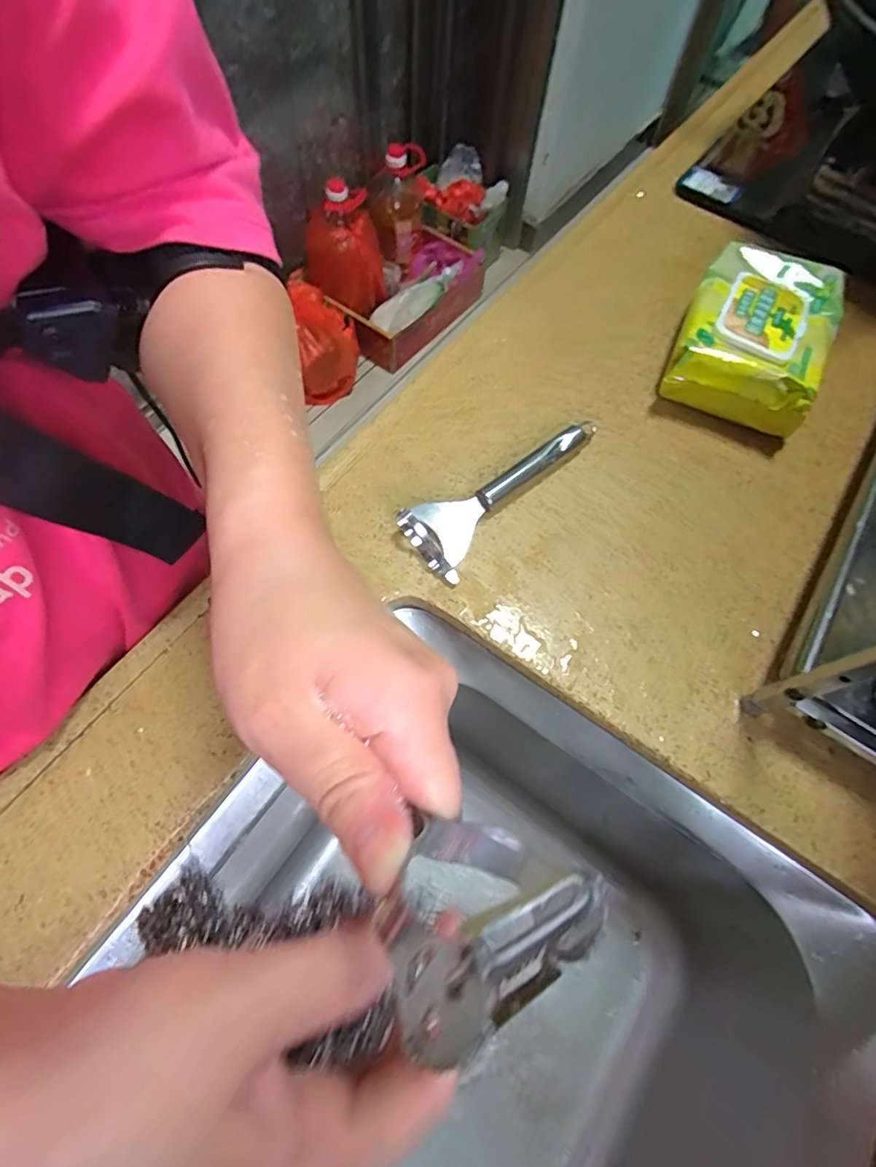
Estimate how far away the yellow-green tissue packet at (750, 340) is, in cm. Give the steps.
Edge pixels: (785, 253), (726, 422)
Real span ≈ 15.0 cm
Apparent span = sqrt((785 - 726)^2 + (422 - 253)^2) = 179 px
Focal length ≈ 550 px
Depth = focal length * real span / apparent span = 550 * 15.0 / 179 = 46.1 cm
